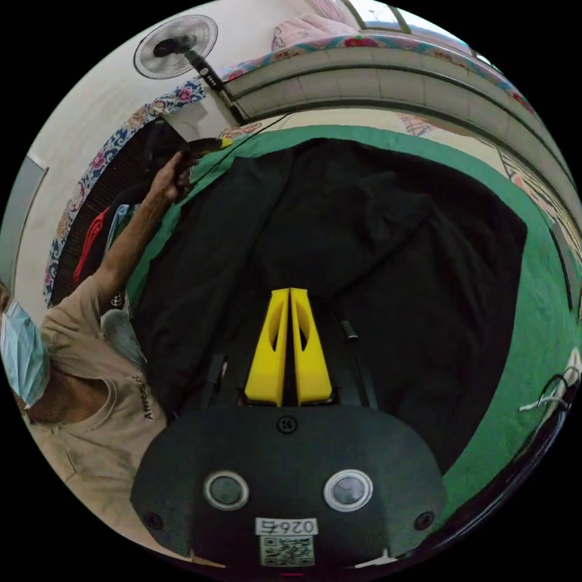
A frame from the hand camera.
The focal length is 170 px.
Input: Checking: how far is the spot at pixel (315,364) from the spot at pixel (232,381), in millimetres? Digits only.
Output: 36
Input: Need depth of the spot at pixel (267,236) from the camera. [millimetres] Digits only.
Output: 285
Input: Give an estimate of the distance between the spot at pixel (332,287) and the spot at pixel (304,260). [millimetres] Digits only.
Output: 60
